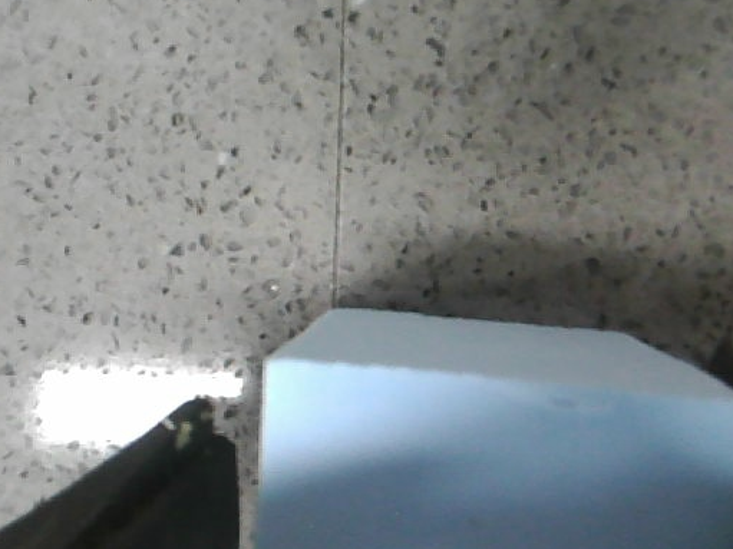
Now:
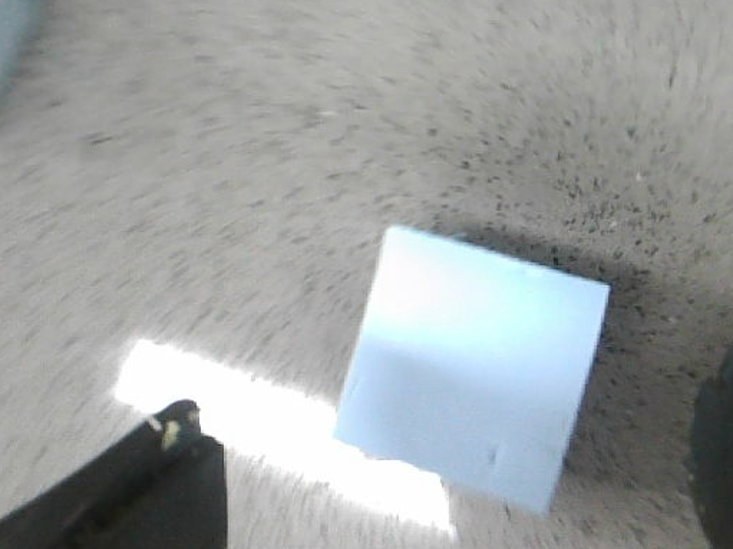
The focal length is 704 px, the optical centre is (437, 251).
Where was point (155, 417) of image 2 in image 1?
on the gripper
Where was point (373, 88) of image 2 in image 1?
out of view
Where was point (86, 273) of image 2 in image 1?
out of view
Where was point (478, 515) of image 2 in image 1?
out of view
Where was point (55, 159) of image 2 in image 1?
out of view
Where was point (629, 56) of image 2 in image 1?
out of view
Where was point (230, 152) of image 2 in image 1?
out of view
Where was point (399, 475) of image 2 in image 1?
out of view
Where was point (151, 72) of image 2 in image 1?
out of view
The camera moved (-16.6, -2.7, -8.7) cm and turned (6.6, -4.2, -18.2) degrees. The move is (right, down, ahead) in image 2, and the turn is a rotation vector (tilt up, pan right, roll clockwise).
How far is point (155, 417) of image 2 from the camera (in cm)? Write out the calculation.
Same point in image 1: it moves with the camera, so can't triangulate
Depth ≈ 10.5 cm
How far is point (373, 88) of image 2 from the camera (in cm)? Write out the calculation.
Same point in image 1: out of view, so can't triangulate
Depth ≈ 24.9 cm
